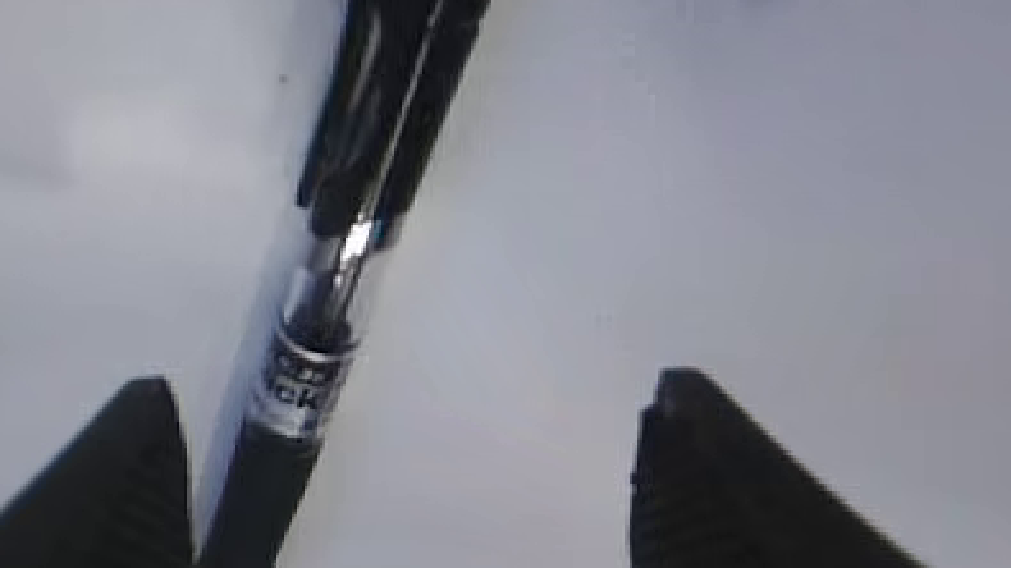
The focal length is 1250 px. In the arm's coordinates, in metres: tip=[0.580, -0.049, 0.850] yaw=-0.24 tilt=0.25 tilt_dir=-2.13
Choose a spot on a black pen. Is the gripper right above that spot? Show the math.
Black pen: pixel (382, 131)
Where the gripper would land: (423, 154)
Gap right in the image ≈ -0.005 m
Gap up in the image ≈ 0.003 m
Image right, in the arm's axes = (cos(yaw), sin(yaw)) = (cos(-0.24), sin(-0.24)) = (0.971, -0.238)
Image up, in the arm's axes = (-sin(yaw), cos(yaw)) = (0.238, 0.971)
Move = gap right × image right + gap up × image up = -0.005 × (0.971, -0.238) + 0.003 × (0.238, 0.971) = (-0.004, 0.004) m
Target = tip + move = (0.580, -0.049) + (-0.004, 0.004) = (0.576, -0.045) m
Distance to move = √((-0.004)² + 0.004²) = 0.006 m
Lined up (within 0.02 m)? 0.006 < 0.02, so yes
